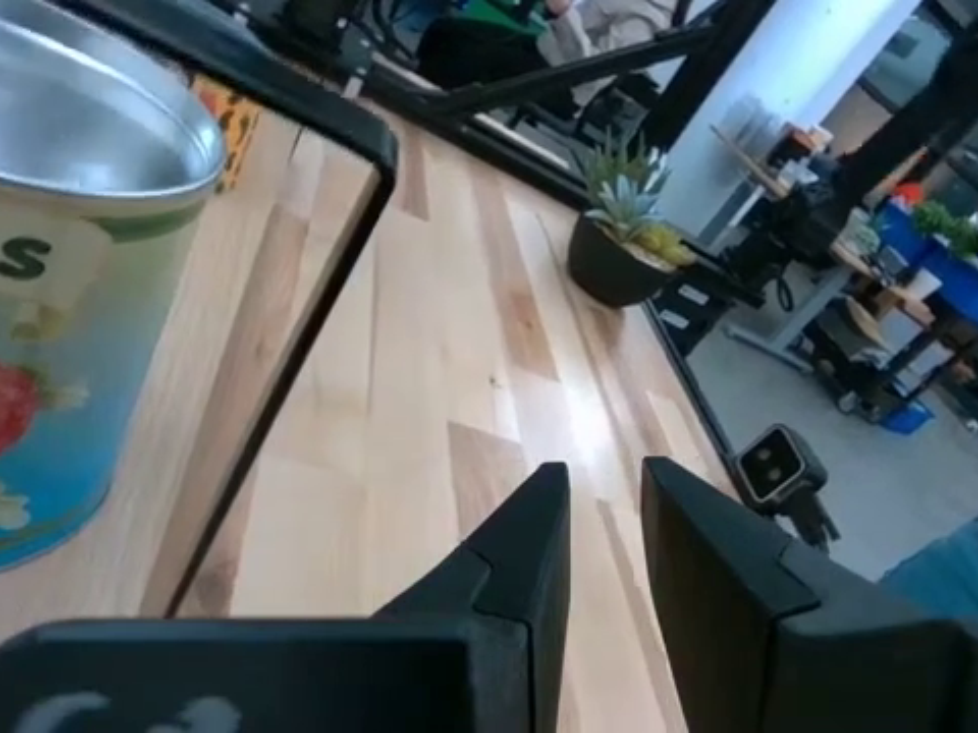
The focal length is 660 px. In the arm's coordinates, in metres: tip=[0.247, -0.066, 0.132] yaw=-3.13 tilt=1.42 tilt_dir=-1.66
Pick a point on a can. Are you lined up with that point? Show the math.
Can: at (53, 141)
Spot straight below the gripper: below the picture
Gap right in the picture ≈ -0.105 m
Gap up in the picture ≈ 0.028 m
Picture right, in the arm's axes = (cos(yaw), sin(yaw)) = (cos(-3.13), sin(-3.13)) = (-1.000, -0.012)
Picture up, in the arm's axes = (-sin(yaw), cos(yaw)) = (0.012, -1.000)
Move = gap right × picture right + gap up × picture up = -0.105 × (-1.000, -0.012) + 0.028 × (0.012, -1.000) = (0.105, -0.027) m
Target = tip + move = (0.247, -0.066) + (0.105, -0.027) = (0.352, -0.093) m
Length of the move = √(0.105² + (-0.027)²) = 0.108 m
Lined up (within 0.02 m)? 0.108 ≥ 0.02, so no
